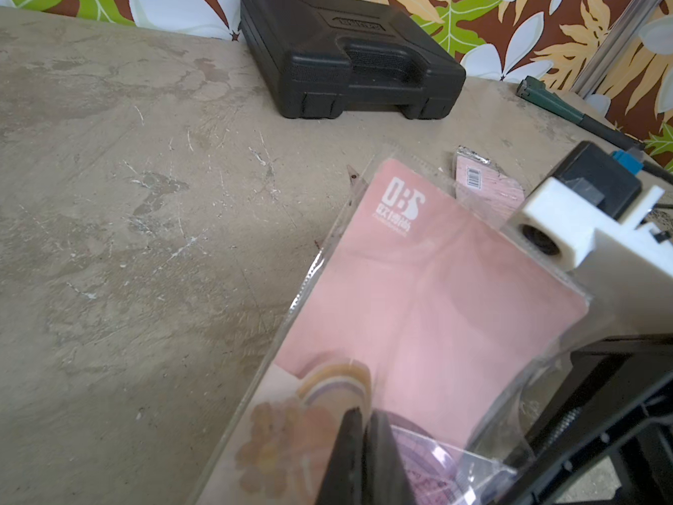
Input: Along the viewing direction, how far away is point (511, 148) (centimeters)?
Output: 44 centimeters
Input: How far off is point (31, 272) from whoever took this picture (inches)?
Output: 8 inches
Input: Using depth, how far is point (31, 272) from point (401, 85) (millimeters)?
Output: 349 millimeters
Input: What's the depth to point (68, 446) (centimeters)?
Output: 17 centimeters
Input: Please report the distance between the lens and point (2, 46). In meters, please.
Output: 0.32 meters
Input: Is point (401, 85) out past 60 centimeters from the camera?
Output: no
